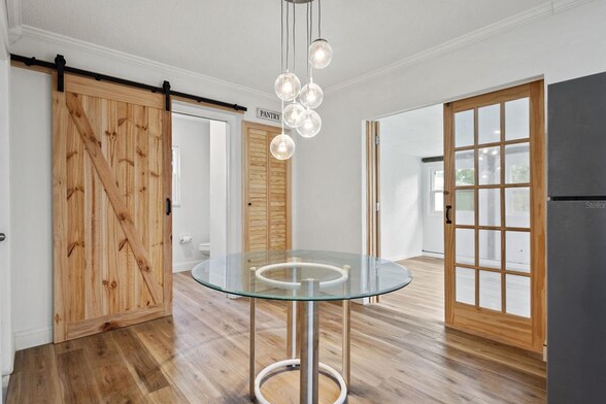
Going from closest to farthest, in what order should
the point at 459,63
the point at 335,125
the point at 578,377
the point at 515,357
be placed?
the point at 578,377, the point at 515,357, the point at 459,63, the point at 335,125

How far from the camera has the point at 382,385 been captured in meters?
1.91

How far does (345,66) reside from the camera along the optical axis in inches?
125

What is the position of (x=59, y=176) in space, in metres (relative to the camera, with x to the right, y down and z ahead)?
(-2.00, -0.21, 2.44)

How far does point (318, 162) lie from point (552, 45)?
7.97 feet

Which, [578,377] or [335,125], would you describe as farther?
[335,125]

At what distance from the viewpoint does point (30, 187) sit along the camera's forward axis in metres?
2.36

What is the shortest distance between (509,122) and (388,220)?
3.60 meters

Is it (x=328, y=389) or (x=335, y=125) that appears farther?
(x=335, y=125)

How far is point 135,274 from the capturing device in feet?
9.36

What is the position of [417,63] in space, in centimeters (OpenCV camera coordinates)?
(110, -133, 299)

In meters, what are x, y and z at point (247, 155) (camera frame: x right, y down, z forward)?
(-0.68, -0.57, 3.73)

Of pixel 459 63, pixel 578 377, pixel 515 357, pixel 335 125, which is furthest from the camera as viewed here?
pixel 335 125

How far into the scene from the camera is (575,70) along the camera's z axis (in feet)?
7.05

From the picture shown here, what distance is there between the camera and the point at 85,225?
101 inches

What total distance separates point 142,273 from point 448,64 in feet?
11.3

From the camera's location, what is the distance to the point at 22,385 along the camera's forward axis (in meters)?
1.83

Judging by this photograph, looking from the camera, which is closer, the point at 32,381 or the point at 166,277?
the point at 32,381

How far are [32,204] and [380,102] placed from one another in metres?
3.31

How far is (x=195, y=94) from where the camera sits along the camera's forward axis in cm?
329

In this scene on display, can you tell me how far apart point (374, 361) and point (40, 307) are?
2.65m

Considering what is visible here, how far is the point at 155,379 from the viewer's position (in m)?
1.92

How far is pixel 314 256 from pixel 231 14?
6.14 ft
